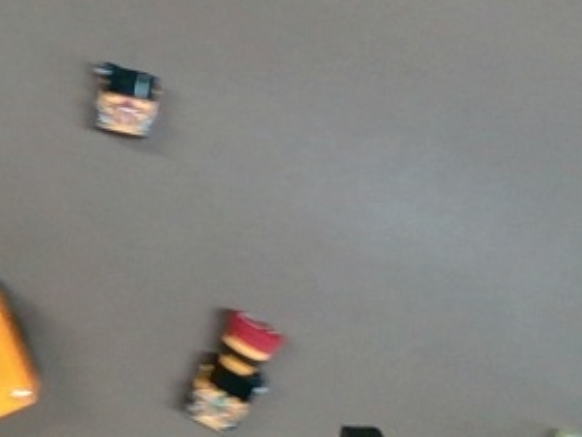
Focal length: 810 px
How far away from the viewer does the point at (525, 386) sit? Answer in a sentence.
Relative to the camera, the point at (525, 386) sits at a depth of 59.8 centimetres.
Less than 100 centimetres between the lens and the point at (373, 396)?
Yes
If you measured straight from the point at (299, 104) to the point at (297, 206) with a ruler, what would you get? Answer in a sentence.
The point at (299, 104) and the point at (297, 206) sit about 6.9 centimetres from each other.
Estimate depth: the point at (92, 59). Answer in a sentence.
Relative to the camera, the point at (92, 59) sits at a depth of 51.3 centimetres.
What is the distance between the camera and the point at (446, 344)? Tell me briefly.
The camera depth at the point at (446, 344) is 58.2 centimetres.
